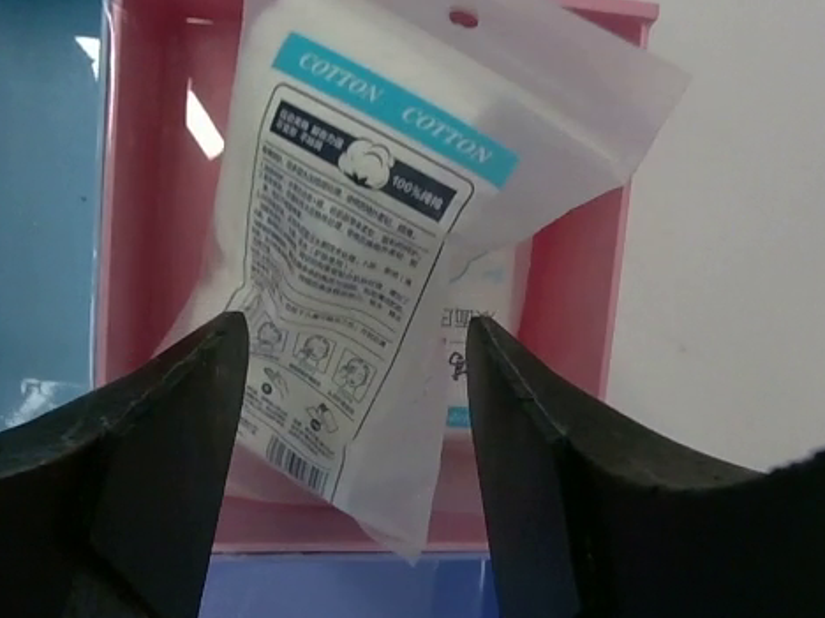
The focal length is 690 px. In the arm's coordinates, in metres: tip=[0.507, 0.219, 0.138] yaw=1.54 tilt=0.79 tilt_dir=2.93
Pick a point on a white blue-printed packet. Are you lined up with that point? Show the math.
White blue-printed packet: at (425, 110)
Where the gripper would land if lowered vertically: (344, 316)
Error right in the image: about 0.017 m
Error up in the image: about 0.048 m
Image right, in the arm's axes = (cos(yaw), sin(yaw)) = (cos(1.54), sin(1.54)) = (0.031, 1.000)
Image up, in the arm's axes = (-sin(yaw), cos(yaw)) = (-1.000, 0.031)
Move = error right * image right + error up * image up = 0.017 * (0.031, 1.000) + 0.048 * (-1.000, 0.031) = (-0.047, 0.018) m
Target = tip + move = (0.507, 0.219) + (-0.047, 0.018) = (0.460, 0.237) m
Distance to move = sqrt((-0.047)^2 + 0.018^2) = 0.050 m
Lined up (within 0.02 m)? 0.050 >= 0.02, so no
